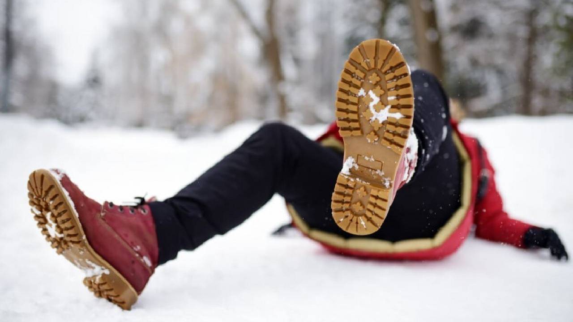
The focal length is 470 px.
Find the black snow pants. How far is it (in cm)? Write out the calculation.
Position in the image: (314, 183)
Edges: (151, 212), (456, 155)
Size in the image = √((456 - 151)² + (212 - 155)²) = 310 px
Real size ≈ 74.4 cm
Distance from the camera = focal length × real size / size in the image = 470 × 74.4 / 310 = 112.8 cm
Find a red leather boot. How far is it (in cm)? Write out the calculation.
Position in the image: (96, 236)
Edges: (30, 175), (147, 282)
Size in the image = √((147 - 30)² + (282 - 175)²) = 159 px
Real size ≈ 31.2 cm
Distance from the camera = focal length × real size / size in the image = 470 × 31.2 / 159 = 92.2 cm
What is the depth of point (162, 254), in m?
1.002
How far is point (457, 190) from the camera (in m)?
1.278
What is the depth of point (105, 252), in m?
0.935
